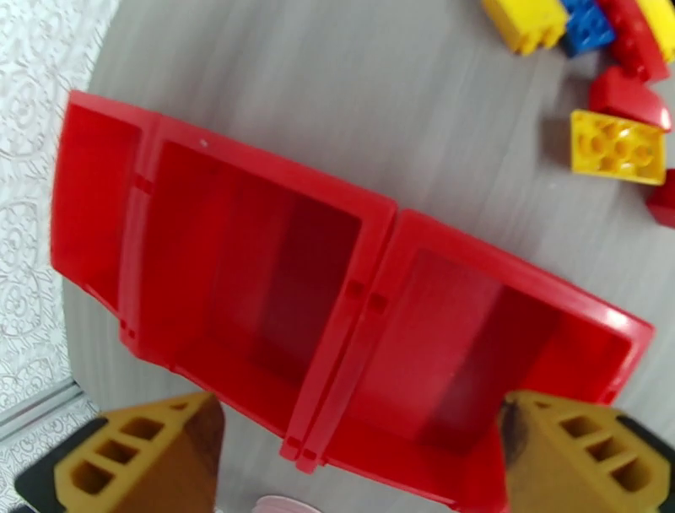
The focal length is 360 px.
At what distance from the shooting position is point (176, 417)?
0.224 feet

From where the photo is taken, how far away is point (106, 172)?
22.7 cm

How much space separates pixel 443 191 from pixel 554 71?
10.2 centimetres

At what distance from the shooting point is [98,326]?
1.025 ft

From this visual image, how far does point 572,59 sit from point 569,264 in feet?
0.404

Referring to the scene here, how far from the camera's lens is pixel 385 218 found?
0.399 feet

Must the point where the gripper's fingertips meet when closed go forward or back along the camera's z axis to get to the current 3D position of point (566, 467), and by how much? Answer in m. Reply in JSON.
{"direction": "back", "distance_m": 0.039}

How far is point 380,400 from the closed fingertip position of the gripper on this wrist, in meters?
0.145

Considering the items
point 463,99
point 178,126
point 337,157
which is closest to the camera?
point 178,126

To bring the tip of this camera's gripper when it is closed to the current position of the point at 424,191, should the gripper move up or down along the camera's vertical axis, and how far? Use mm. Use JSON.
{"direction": "up", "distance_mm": 78}

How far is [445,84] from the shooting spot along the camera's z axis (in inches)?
7.01

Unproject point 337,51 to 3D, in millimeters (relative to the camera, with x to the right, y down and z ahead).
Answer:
(-9, -117, 191)

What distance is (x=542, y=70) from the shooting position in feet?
0.526

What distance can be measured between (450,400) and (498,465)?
0.058 m

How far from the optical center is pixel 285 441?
154 millimetres

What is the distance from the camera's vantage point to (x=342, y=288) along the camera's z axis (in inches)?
5.17

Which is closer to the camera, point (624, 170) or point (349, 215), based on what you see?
point (624, 170)

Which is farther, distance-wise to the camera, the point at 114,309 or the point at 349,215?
the point at 114,309

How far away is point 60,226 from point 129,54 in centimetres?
17.0

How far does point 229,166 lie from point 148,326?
0.111 metres

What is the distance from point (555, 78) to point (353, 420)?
259mm

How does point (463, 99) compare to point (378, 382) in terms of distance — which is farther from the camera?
point (378, 382)

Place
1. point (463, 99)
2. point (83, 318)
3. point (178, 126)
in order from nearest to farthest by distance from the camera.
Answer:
point (178, 126) < point (463, 99) < point (83, 318)

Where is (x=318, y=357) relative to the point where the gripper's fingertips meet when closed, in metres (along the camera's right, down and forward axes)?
(-0.017, -0.003, 0.049)

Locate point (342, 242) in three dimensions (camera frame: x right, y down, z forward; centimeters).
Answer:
(-0.6, -0.2, 21.0)

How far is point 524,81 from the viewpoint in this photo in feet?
0.541

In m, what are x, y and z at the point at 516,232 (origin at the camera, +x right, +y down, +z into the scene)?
(0.092, -0.007, 0.183)
